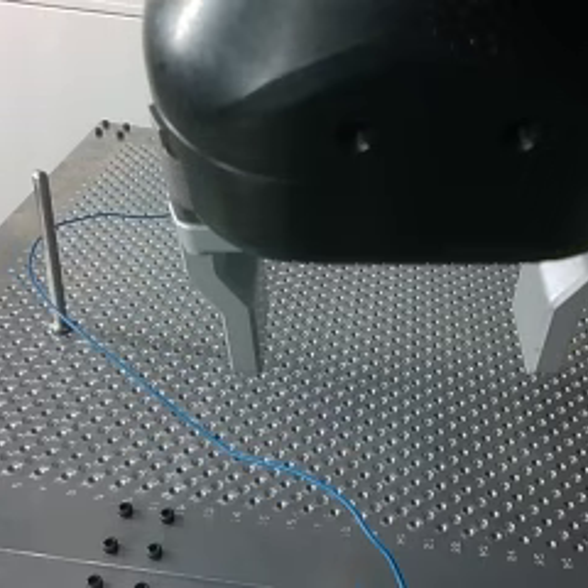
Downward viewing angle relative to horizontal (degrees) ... 34
